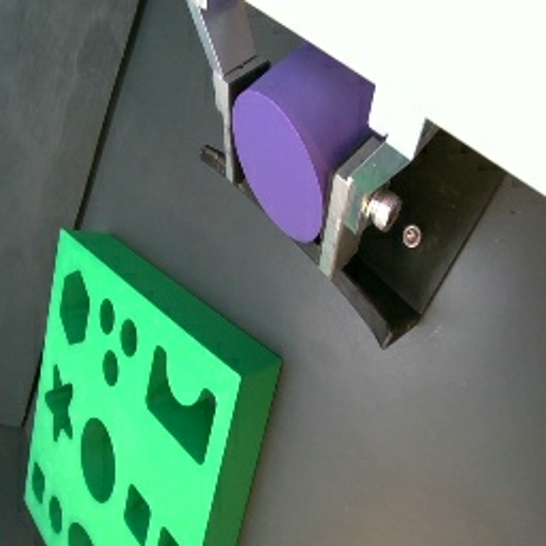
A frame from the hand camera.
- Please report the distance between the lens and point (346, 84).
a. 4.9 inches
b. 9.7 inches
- a
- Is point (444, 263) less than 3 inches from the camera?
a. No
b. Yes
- a
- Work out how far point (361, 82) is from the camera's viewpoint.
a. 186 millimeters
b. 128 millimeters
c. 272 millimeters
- b
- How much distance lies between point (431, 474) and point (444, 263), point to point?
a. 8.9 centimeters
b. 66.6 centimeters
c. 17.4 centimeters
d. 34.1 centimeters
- a
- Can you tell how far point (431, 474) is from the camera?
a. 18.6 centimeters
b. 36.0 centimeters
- a
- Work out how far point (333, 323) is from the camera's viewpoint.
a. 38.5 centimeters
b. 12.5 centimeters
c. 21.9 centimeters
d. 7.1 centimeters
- c
